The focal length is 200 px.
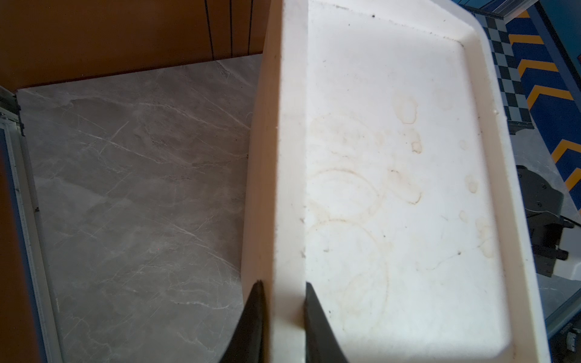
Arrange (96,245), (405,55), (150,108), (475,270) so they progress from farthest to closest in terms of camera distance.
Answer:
1. (150,108)
2. (96,245)
3. (405,55)
4. (475,270)

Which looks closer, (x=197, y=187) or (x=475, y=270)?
(x=475, y=270)

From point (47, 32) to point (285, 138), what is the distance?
15.81 inches

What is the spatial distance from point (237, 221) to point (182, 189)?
0.332 feet

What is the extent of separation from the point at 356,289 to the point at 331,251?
0.03m

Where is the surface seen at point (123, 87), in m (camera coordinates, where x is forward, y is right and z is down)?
(0.343, -0.276, -0.145)

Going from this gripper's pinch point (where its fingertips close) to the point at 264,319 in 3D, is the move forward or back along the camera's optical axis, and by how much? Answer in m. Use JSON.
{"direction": "back", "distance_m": 0.021}

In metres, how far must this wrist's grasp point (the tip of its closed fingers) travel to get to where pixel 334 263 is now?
0.04

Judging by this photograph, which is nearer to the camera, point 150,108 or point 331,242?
point 331,242

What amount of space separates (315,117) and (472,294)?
158 mm

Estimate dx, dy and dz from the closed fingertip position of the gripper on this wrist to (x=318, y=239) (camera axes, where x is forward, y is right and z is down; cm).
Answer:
(2.5, 1.8, -1.7)

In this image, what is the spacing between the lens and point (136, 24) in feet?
0.99

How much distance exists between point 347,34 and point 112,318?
432 mm

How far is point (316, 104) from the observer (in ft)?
0.45

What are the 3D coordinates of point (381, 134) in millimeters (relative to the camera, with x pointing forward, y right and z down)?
(146, 68, -30)

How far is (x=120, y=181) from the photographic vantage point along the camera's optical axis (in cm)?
31.8

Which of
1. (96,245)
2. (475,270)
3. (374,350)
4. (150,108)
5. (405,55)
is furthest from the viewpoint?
(150,108)

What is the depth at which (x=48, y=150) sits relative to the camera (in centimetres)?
30.5

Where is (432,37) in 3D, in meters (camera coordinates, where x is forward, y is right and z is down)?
(0.179, 0.128, -0.117)

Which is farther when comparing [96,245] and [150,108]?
[150,108]

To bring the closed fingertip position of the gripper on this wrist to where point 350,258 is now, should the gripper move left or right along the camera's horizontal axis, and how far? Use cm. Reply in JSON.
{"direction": "right", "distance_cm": 3.8}

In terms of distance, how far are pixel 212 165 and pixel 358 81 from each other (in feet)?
0.90

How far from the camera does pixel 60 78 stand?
32.5cm

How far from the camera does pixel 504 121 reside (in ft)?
0.56

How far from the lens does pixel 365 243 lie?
12.8 cm

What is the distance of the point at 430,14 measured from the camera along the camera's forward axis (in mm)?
167

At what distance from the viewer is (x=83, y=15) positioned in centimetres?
26.8
